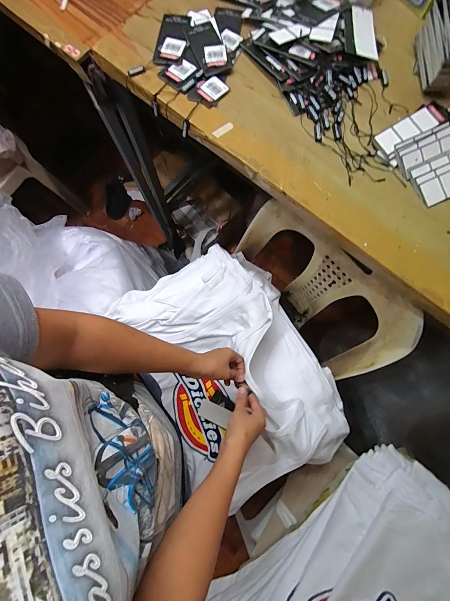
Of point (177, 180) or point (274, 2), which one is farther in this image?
point (177, 180)

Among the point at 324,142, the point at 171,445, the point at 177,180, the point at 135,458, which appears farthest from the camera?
the point at 177,180

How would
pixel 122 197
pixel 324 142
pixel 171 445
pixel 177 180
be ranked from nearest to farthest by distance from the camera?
pixel 171 445 → pixel 324 142 → pixel 177 180 → pixel 122 197

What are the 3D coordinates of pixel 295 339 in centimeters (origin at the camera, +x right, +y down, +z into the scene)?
(15.6, 8.6, 64.2)

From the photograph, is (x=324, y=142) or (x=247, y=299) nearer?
(x=324, y=142)

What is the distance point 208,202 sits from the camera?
1.165 metres

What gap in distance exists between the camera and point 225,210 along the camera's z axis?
3.754 feet

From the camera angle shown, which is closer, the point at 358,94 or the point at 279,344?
the point at 358,94

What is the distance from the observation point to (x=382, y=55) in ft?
1.587

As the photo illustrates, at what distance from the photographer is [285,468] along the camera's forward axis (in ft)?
1.928

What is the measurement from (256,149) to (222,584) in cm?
85.1

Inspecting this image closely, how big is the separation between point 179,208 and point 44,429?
1115 mm

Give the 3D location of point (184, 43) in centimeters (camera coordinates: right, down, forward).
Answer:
(-6.7, -42.5, 47.7)

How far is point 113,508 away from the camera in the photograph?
0.249 m

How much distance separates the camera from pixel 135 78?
0.467 metres

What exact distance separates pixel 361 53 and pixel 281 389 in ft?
1.991

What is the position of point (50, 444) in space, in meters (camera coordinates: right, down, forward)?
(-0.116, 0.096, 0.192)

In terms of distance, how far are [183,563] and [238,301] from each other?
0.432m

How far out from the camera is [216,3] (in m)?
0.506

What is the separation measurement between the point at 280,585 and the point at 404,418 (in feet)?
1.807

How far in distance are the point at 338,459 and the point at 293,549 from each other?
0.245m

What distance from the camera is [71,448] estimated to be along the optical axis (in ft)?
0.664

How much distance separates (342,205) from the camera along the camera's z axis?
427 mm
